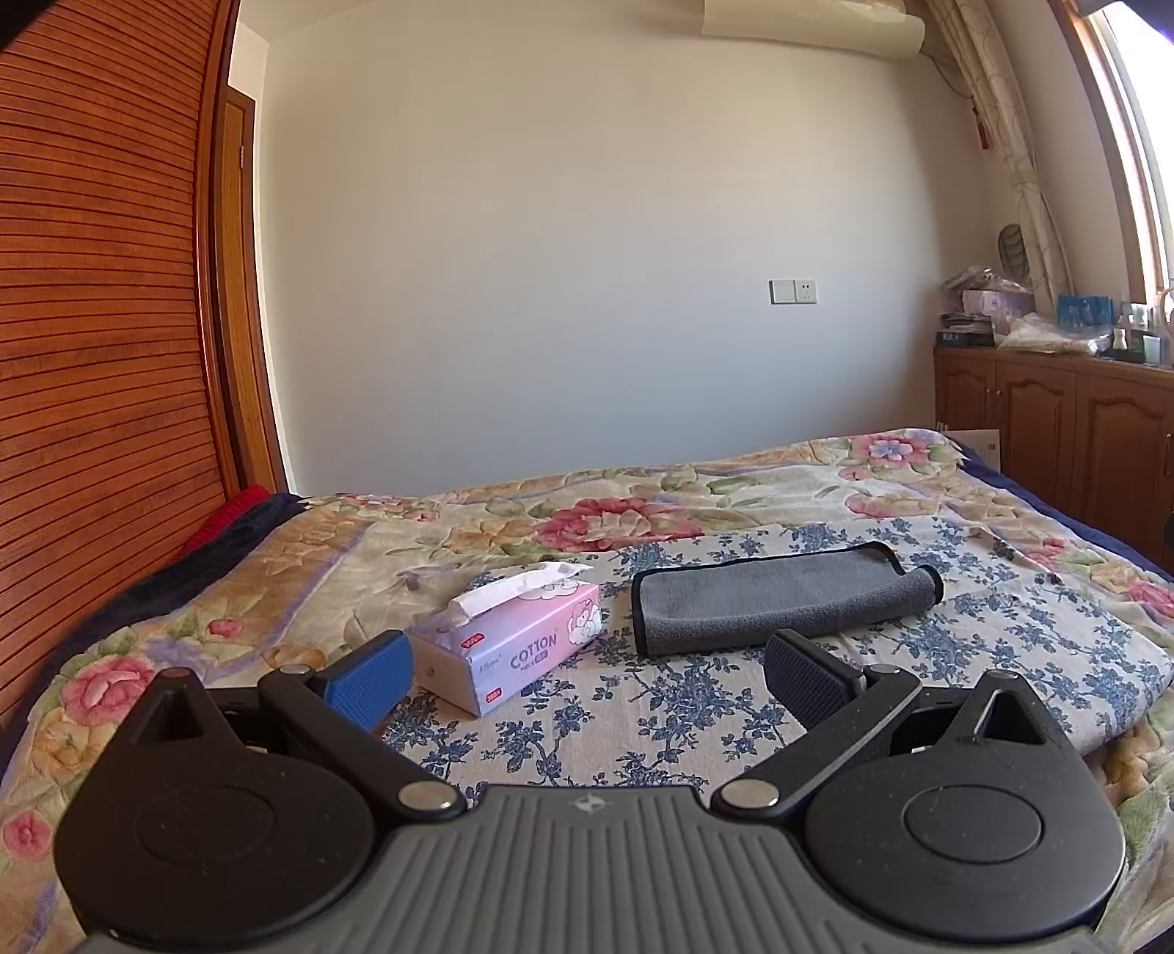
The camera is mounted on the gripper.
The real-world length of the pink tissue box at column 512, row 637 comes to approximately 166 millimetres.
The blue-flowered white cloth at column 661, row 704 lies at roughly 388 millimetres from the camera.
In this image, the depth of the pink tissue box at column 512, row 637 is roughly 410 millimetres.
